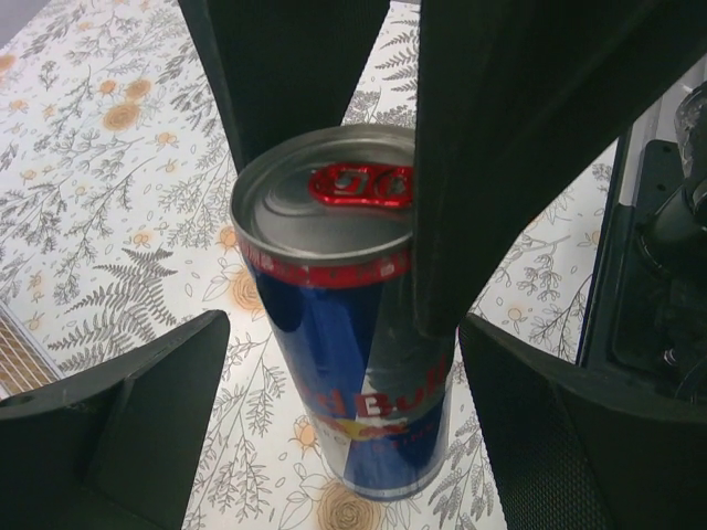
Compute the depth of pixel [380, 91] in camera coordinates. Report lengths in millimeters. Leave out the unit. 425
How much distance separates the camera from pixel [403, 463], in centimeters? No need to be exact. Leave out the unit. 14
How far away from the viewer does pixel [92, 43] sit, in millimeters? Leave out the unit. 518
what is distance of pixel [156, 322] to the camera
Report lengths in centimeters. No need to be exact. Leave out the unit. 34
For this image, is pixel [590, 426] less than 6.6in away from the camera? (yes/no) Yes
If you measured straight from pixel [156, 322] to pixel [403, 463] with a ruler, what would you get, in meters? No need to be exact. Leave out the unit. 0.26
